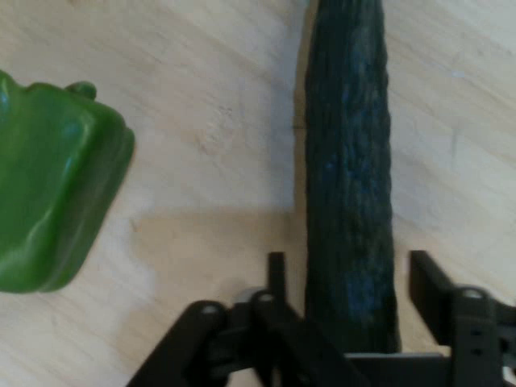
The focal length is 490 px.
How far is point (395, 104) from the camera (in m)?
0.223
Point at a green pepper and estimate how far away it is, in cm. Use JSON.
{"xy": [49, 185], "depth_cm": 17.4}
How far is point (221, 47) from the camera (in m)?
0.226
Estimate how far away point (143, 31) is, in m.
0.226
